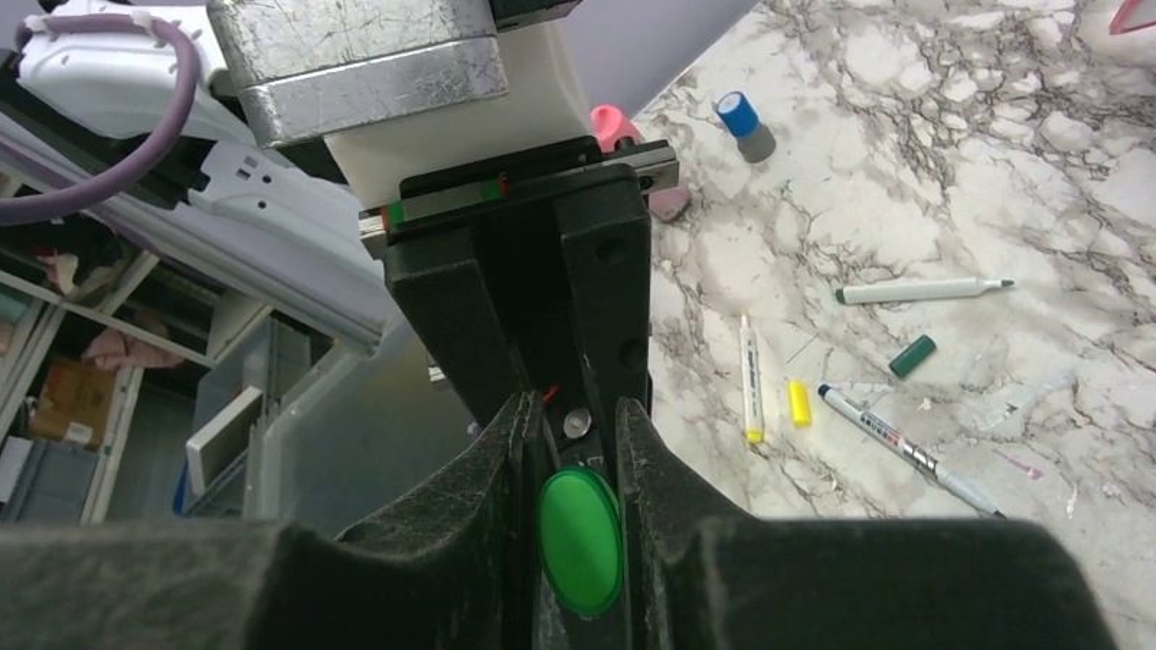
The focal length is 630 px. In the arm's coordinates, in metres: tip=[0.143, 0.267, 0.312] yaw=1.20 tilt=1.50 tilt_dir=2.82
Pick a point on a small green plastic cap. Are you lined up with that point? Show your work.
Small green plastic cap: pixel (577, 503)
Where the gripper would land if lowered vertically: (912, 607)
Error right in the picture ≈ 0.009 m, after correcting for the viewing angle (in raw pixels, the point is left of the landing spot)
Error up in the picture ≈ -0.030 m, after correcting for the viewing angle (in raw pixels, the point is above the landing spot)
Picture right, in the arm's axes = (cos(yaw), sin(yaw)) = (cos(1.20), sin(1.20)) = (0.362, 0.932)
Picture up, in the arm's axes = (-sin(yaw), cos(yaw)) = (-0.932, 0.362)
Move = error right * picture right + error up * picture up = 0.009 * (0.362, 0.932) + (-0.030) * (-0.932, 0.362) = (0.031, -0.002) m
Goal = tip + move = (0.143, 0.267) + (0.031, -0.002) = (0.174, 0.265) m
Distance to move = sqrt(0.031^2 + (-0.002)^2) = 0.031 m
Lined up (within 0.02 m)? 0.031 >= 0.02, so no
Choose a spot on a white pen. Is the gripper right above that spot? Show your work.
White pen: pixel (900, 290)
Where the gripper would land if lowered vertically: (912, 607)
Error right in the picture ≈ 0.049 m
Error up in the picture ≈ 0.197 m
Picture right, in the arm's axes = (cos(yaw), sin(yaw)) = (cos(1.20), sin(1.20)) = (0.362, 0.932)
Picture up, in the arm's axes = (-sin(yaw), cos(yaw)) = (-0.932, 0.362)
Move = error right * picture right + error up * picture up = 0.049 * (0.362, 0.932) + 0.197 * (-0.932, 0.362) = (-0.166, 0.117) m
Goal = tip + move = (0.143, 0.267) + (-0.166, 0.117) = (-0.023, 0.384) m
Distance to move = sqrt((-0.166)^2 + 0.117^2) = 0.203 m
Lined up (within 0.02 m)? 0.203 >= 0.02, so no
